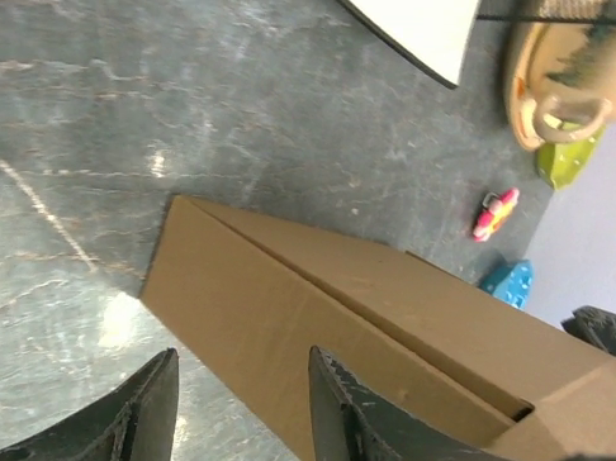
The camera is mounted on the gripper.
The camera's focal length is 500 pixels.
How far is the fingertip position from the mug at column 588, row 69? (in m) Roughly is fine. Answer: About 0.44 m
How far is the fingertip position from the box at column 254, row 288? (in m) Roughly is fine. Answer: About 0.07 m
